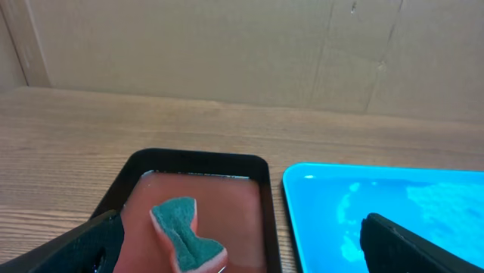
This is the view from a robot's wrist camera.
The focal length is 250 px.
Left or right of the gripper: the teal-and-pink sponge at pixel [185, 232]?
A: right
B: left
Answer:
B: left
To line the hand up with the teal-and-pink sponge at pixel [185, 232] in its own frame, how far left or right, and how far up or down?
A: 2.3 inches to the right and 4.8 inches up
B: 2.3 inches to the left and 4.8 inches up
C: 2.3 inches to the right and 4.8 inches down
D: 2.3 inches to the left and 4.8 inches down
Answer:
D: 2.3 inches to the left and 4.8 inches down
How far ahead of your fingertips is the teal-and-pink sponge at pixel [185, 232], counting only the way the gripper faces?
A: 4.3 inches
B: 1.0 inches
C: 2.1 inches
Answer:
A: 4.3 inches
